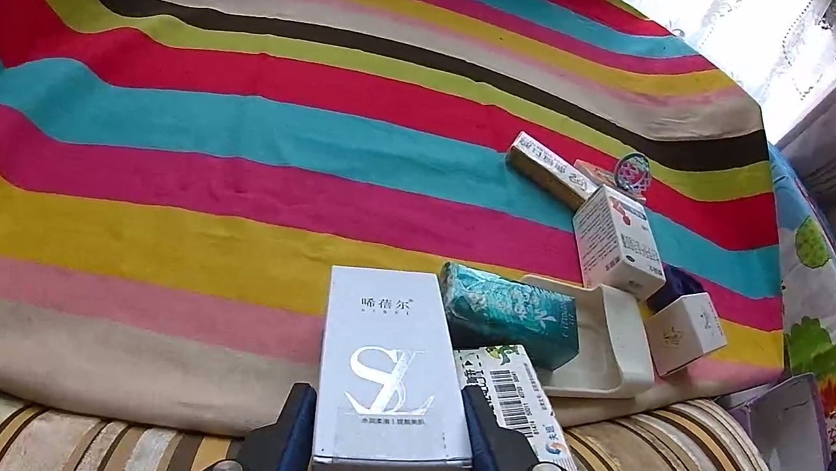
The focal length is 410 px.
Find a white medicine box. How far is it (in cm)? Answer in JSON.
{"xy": [390, 446], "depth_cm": 9.6}
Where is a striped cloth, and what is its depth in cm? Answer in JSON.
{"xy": [196, 96], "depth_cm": 23.1}
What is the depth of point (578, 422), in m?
0.180
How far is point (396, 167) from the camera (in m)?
0.241
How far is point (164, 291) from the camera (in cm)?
16.2
